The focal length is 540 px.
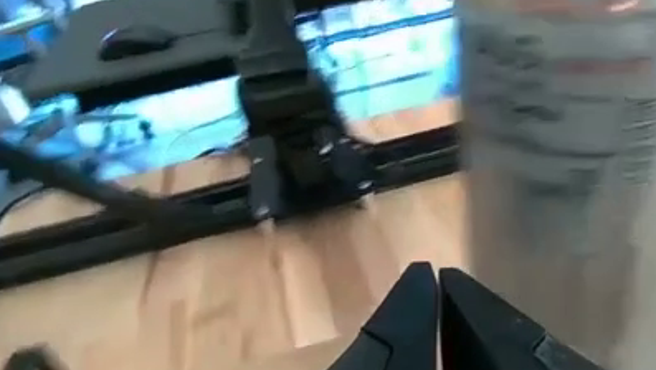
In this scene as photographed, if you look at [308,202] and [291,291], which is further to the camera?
[308,202]

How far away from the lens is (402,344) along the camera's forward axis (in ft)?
0.227

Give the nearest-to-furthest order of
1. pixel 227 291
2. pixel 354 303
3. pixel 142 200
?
pixel 354 303 < pixel 227 291 < pixel 142 200

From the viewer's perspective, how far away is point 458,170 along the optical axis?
0.581 metres

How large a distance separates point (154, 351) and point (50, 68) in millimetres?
682

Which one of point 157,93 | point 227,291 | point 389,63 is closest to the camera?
point 227,291

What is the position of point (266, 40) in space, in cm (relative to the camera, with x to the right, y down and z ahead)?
(-5.4, -13.2, 50.2)

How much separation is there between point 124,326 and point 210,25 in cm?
64.3

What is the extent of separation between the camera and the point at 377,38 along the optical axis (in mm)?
3397

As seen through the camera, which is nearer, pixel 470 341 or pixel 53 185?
pixel 470 341

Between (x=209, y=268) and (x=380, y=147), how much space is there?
0.231 meters

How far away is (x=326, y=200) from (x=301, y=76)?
0.134m

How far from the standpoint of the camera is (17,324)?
0.515 metres

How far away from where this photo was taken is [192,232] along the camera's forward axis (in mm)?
565

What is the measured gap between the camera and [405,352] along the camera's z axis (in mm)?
67

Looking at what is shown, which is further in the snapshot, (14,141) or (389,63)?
(389,63)

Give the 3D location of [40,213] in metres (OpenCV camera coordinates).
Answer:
(-0.334, 0.034, 0.674)

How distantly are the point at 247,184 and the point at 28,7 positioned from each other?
281.9 centimetres

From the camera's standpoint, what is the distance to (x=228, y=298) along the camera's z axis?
48.6cm

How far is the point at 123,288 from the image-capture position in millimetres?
529

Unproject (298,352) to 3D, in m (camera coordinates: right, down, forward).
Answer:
(-0.012, 0.070, 0.227)

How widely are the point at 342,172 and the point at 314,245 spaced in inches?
3.35

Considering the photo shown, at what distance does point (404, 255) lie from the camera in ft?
1.585
